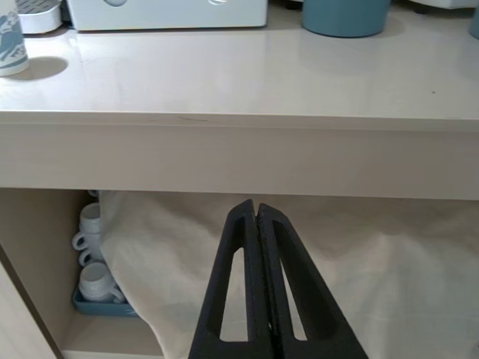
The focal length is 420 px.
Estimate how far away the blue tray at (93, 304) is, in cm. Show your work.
Physical size ~ 12.3 cm
Edge pixels: (72, 298), (130, 316)
Size in pixels = sqrt((130 - 72)**2 + (316 - 298)**2) = 61 px
Depth = focal length * physical size / size in pixels = 420 * 12.3 / 61 = 84.7 cm
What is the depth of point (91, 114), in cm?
43.9
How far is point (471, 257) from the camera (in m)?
0.717
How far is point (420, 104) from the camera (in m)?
0.434
